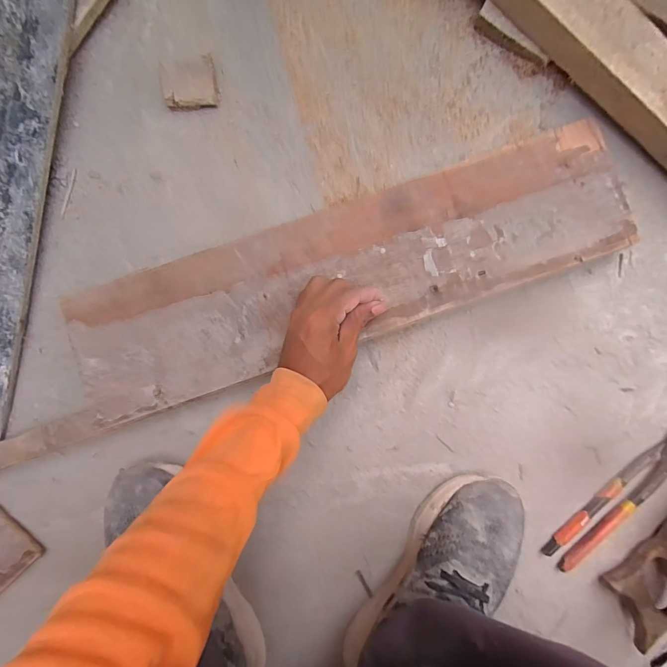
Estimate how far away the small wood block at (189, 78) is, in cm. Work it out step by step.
Endpoints: (161, 89), (216, 79)
Physical span ≈ 5.6 cm
Span in the image = √((216 - 161)² + (89 - 79)²) = 56 px
Focal length ≈ 390 px
Depth = focal length × physical span / span in the image = 390 × 5.6 / 56 = 39.0 cm
